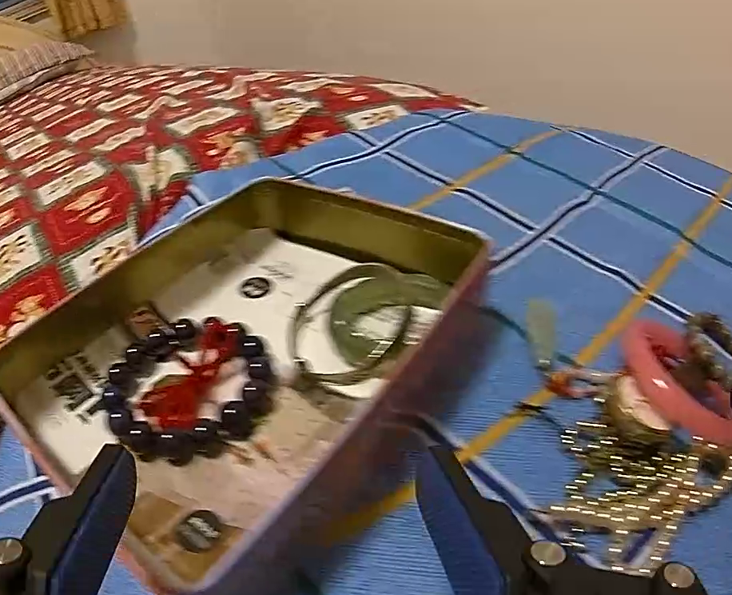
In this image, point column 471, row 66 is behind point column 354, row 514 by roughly 119 centimeters.
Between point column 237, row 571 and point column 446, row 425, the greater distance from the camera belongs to point column 446, row 425.
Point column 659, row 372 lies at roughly 17 centimeters from the camera.
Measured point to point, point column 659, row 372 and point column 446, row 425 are 9 centimeters apart.
